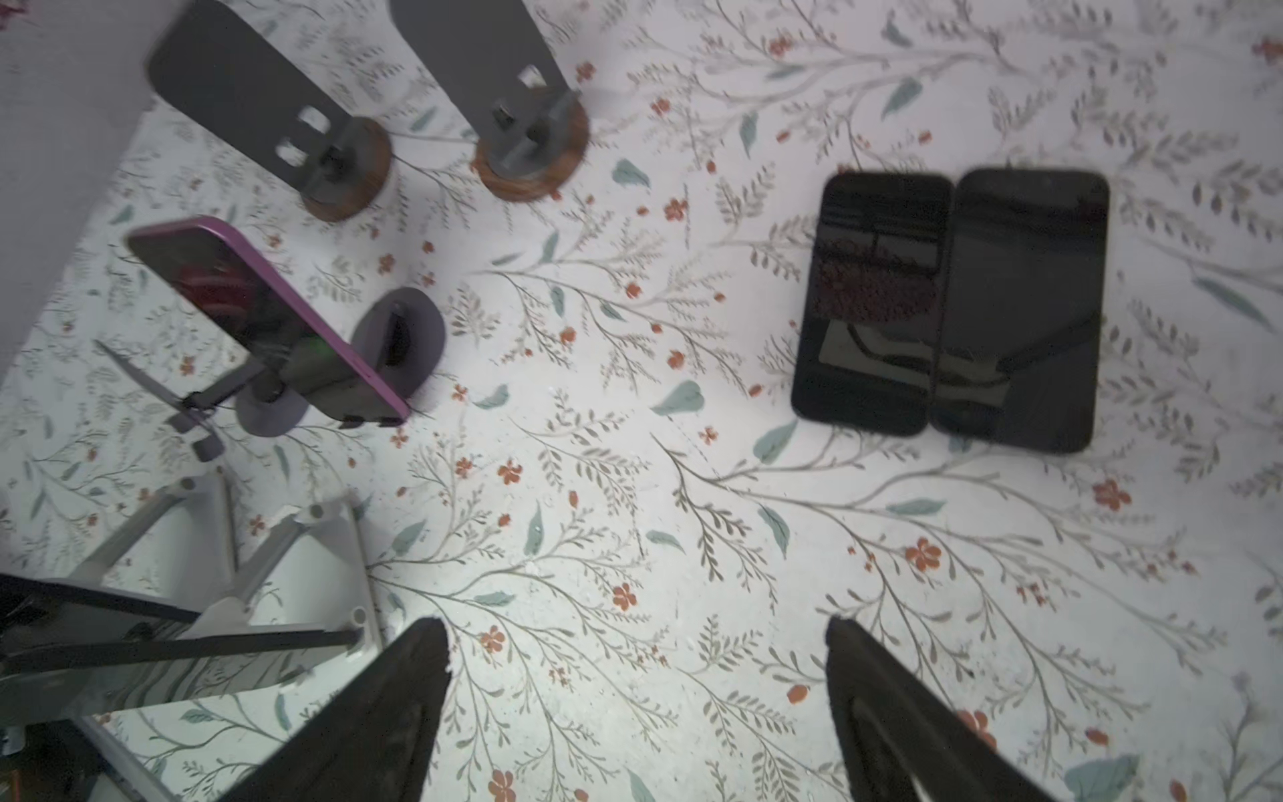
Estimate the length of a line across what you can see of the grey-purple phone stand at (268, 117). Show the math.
True size ≈ 6.7 cm
Edge pixels: (242, 152), (302, 73)
Size in pixels = sqrt((302 - 242)^2 + (152 - 73)^2) = 99 px
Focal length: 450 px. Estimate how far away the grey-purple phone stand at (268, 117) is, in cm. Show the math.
Distance = focal length * true size / size in pixels = 450 * 6.7 / 99 = 30.5 cm
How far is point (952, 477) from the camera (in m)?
0.237
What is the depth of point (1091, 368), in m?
0.226
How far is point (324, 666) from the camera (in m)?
0.287
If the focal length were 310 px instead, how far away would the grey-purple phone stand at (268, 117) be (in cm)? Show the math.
Distance = focal length * true size / size in pixels = 310 * 6.7 / 99 = 21.0 cm
